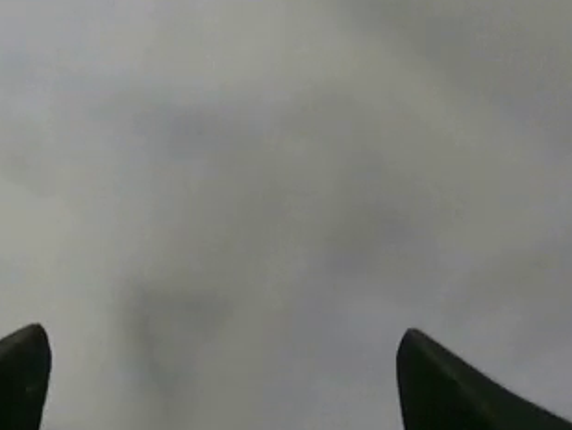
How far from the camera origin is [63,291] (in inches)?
7.35

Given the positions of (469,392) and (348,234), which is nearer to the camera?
(469,392)

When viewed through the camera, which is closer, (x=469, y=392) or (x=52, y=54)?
(x=469, y=392)

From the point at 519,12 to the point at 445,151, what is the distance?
0.115ft

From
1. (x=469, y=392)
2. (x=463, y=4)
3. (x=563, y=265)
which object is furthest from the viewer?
(x=563, y=265)

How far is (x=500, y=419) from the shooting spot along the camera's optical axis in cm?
9.5

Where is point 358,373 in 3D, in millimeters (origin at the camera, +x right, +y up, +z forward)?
(19, -43, 196)

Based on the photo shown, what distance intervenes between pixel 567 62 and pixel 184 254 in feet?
0.34

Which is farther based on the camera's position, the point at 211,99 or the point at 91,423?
the point at 91,423

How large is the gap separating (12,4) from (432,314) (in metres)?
0.13

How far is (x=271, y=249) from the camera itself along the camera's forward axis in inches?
7.27

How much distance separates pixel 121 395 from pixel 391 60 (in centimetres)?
11.3

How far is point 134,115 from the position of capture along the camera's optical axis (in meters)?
0.17

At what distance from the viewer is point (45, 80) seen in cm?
17.0

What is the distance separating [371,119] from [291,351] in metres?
0.07

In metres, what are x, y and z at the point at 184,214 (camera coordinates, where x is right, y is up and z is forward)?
(-0.026, 0.000, 0.181)

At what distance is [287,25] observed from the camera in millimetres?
168

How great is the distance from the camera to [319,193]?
18.0cm

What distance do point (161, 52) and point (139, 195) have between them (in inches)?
1.38

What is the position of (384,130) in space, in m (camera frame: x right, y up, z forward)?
(0.023, 0.020, 0.176)

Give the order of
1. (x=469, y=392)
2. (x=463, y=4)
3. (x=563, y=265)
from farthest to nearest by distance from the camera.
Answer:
(x=563, y=265)
(x=463, y=4)
(x=469, y=392)

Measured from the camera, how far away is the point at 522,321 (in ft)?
0.63

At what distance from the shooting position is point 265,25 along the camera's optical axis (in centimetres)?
16.8
